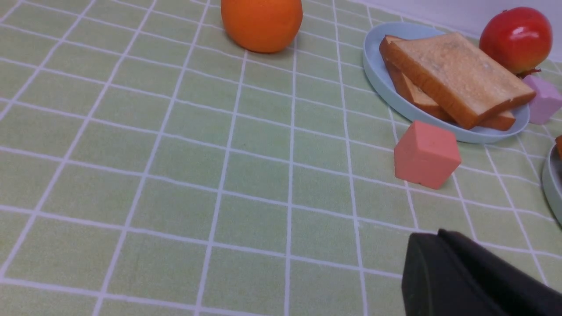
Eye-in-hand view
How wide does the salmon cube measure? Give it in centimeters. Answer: About 5.0 cm.
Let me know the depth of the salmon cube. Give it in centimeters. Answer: About 29.3 cm.
